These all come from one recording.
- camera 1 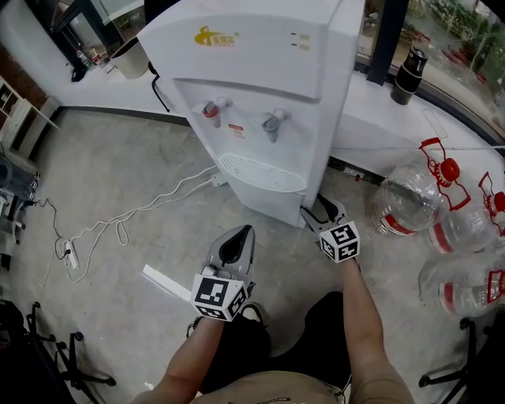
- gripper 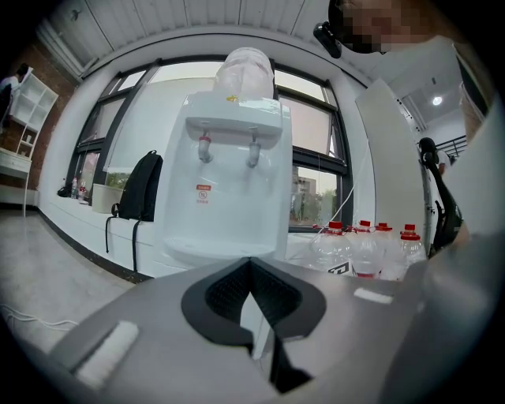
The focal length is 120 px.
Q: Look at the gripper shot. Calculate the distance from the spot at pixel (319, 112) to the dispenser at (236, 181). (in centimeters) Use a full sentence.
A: distance from the spot at pixel (319, 112) to the dispenser at (236, 181) is roughly 166.8 cm
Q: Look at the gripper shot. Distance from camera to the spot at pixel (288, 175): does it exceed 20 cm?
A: yes
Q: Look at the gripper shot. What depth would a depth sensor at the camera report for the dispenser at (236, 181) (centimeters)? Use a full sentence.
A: The dispenser at (236, 181) appears at a camera distance of 27.3 cm.
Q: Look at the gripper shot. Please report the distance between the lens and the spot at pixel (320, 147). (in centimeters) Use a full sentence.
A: From the look of it, the spot at pixel (320, 147) is 117.3 cm from the camera.
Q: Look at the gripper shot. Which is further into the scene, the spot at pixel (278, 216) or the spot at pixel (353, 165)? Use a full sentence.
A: When the spot at pixel (278, 216) and the spot at pixel (353, 165) are compared by camera distance, the farther is the spot at pixel (353, 165).
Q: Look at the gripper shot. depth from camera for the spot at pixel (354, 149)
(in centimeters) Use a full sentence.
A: In camera coordinates, the spot at pixel (354, 149) has a depth of 98.0 cm.
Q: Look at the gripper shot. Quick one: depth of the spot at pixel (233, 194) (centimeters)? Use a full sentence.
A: The z-distance from the camera to the spot at pixel (233, 194) is 26.9 cm.
